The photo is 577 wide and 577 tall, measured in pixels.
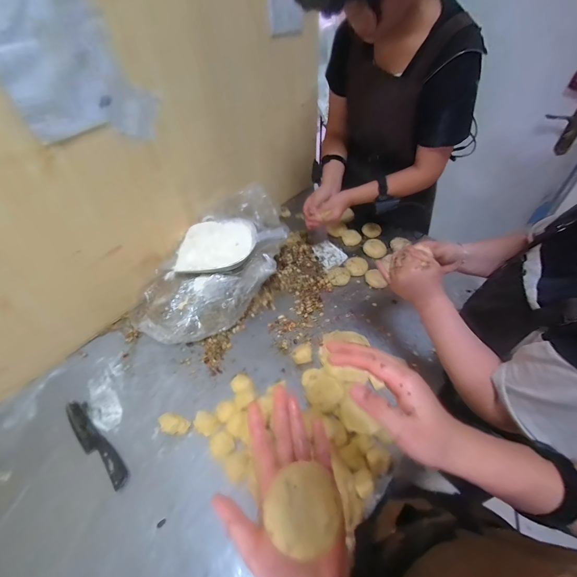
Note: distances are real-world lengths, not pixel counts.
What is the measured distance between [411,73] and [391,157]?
204 mm

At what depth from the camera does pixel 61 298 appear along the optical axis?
2.329ft

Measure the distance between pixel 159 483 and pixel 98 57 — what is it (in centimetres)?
82.6

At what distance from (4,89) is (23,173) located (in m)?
0.13

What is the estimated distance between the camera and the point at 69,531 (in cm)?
55.1

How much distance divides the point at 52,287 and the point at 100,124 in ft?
1.22

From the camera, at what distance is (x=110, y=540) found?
54.2 centimetres

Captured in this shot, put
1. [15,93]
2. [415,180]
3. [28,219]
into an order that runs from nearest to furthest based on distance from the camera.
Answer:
[15,93], [28,219], [415,180]

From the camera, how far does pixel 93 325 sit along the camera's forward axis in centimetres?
80.8

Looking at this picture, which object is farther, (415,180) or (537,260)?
(415,180)

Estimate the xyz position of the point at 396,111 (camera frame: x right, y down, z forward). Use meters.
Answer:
(0.276, -0.450, 0.764)

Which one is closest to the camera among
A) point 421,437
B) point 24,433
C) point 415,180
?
point 421,437

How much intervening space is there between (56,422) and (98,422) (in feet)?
0.33

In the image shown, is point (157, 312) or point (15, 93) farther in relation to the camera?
point (157, 312)

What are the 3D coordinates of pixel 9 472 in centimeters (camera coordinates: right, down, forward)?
(-57.7, 38.2, 62.0)

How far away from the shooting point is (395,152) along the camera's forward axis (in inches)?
32.76

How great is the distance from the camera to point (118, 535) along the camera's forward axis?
1.790 feet

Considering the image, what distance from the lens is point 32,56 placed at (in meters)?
0.50

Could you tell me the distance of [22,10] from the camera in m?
0.47

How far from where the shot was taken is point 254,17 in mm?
758

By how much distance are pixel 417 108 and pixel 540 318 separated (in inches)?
21.93

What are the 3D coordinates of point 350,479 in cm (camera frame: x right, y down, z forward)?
(11.7, 35.8, 56.2)

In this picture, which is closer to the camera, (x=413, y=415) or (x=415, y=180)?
(x=413, y=415)
